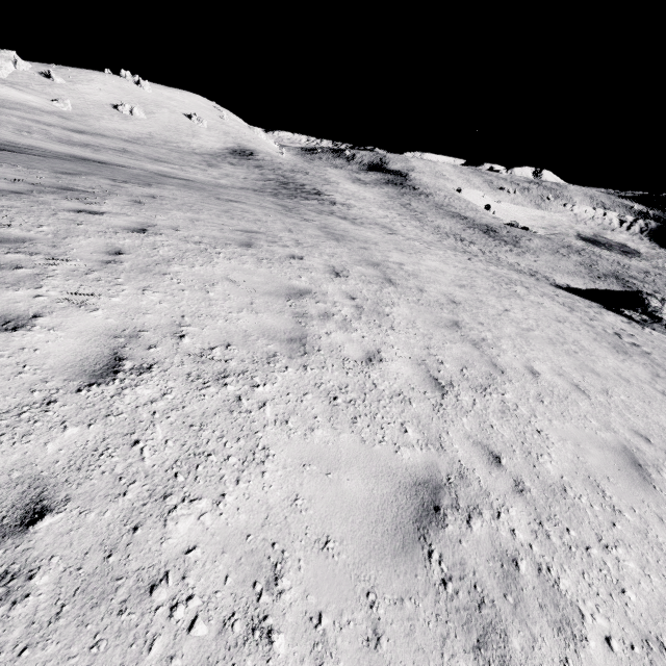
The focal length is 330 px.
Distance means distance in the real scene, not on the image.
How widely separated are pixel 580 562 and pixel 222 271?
5869mm

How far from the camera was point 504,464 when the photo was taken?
3.88m

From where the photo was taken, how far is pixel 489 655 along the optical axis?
2.11 metres

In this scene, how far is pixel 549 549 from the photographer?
3.00 meters

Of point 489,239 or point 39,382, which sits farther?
point 489,239

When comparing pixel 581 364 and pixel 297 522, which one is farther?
pixel 581 364

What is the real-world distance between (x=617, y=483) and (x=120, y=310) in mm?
6561

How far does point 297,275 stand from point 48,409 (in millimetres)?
4989

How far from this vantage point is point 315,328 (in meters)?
5.16

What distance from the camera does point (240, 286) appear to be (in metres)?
5.47

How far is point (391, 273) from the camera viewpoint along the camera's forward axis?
35.8ft

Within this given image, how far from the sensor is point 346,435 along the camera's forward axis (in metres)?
3.36

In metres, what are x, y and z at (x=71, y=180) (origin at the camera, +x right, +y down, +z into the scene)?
(-6.56, -3.82, 8.35)

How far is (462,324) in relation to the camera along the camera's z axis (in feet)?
27.6

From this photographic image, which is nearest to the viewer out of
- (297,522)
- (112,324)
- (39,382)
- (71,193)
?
(297,522)

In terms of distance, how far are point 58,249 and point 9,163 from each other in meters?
6.12

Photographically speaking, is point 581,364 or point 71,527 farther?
point 581,364

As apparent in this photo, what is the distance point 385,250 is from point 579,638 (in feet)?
45.7

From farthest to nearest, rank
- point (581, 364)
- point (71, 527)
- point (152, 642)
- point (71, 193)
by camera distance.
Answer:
point (581, 364) → point (71, 193) → point (71, 527) → point (152, 642)

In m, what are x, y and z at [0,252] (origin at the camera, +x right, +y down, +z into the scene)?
(-4.02, -0.97, 4.02)

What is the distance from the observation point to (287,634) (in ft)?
6.09

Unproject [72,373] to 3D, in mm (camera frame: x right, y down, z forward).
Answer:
(-2237, 344, 2857)

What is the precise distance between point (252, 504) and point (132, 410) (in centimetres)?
127
